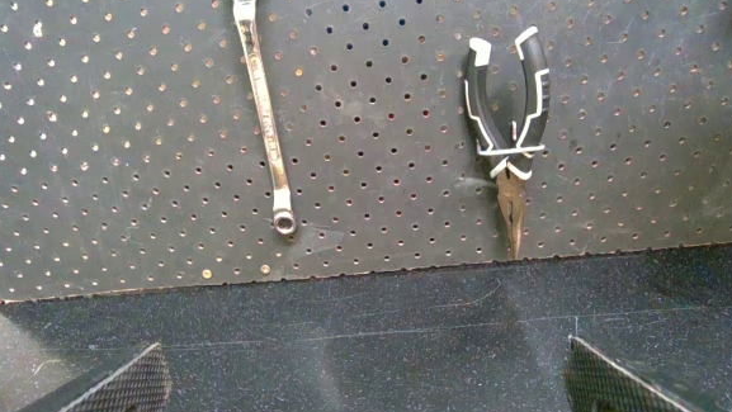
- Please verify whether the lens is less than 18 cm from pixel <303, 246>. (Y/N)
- N
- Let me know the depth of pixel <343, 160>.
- 32.4 cm
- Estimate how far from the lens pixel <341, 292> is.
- 33.9 cm
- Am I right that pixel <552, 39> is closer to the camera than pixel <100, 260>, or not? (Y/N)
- Y
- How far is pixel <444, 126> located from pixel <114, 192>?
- 27.1 cm
